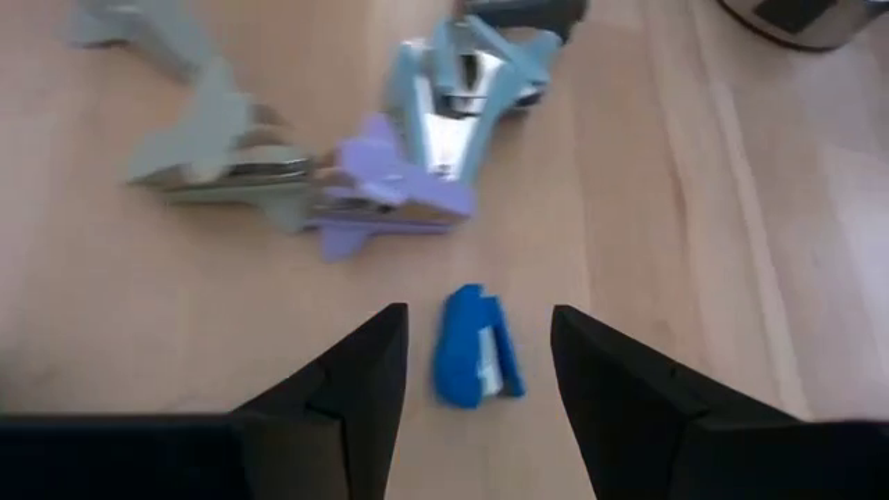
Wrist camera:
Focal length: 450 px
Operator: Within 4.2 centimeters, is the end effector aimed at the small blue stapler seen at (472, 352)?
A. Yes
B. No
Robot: A.
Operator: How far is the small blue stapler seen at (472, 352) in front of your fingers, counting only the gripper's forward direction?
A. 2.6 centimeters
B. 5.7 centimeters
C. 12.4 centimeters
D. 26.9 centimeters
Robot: A.
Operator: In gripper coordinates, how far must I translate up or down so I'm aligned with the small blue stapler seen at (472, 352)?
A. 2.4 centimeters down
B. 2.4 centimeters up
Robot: A.
